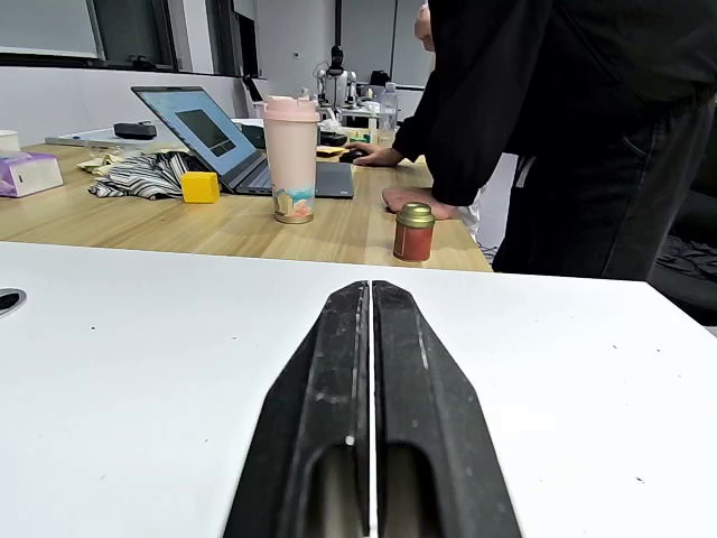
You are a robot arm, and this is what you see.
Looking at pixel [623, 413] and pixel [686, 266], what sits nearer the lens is pixel [623, 413].
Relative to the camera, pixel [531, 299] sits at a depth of 0.388 m.
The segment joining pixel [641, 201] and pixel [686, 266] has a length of 0.733 m.
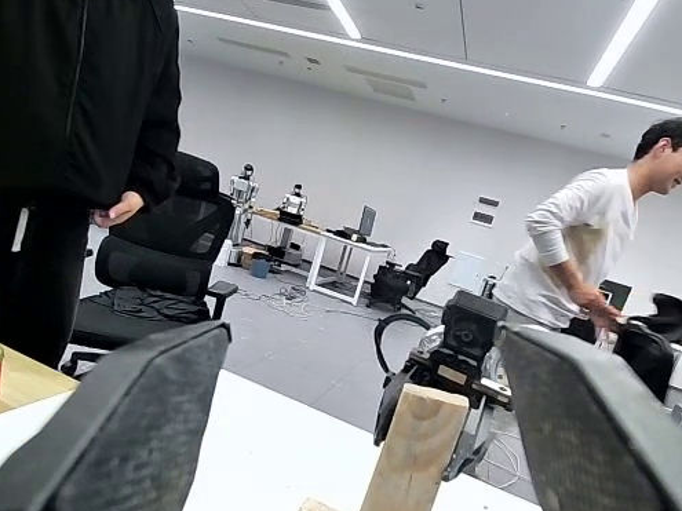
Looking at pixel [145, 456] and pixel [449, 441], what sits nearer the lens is pixel [145, 456].
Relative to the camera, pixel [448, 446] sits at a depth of 0.218 m.
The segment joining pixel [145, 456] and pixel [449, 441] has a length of 0.193 m.
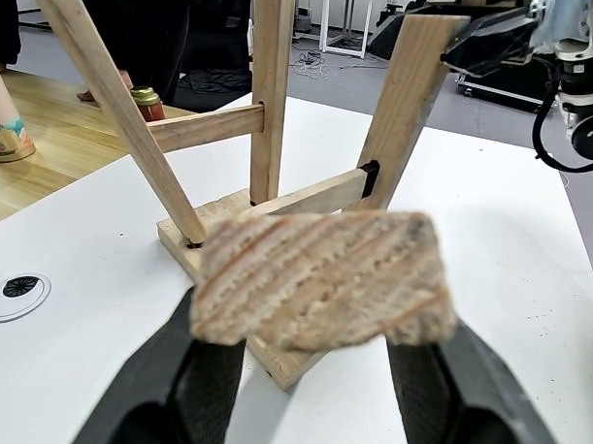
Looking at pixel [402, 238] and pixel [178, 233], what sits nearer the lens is pixel [402, 238].
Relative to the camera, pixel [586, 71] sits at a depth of 0.263 m.
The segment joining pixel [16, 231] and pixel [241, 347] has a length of 0.421 m.
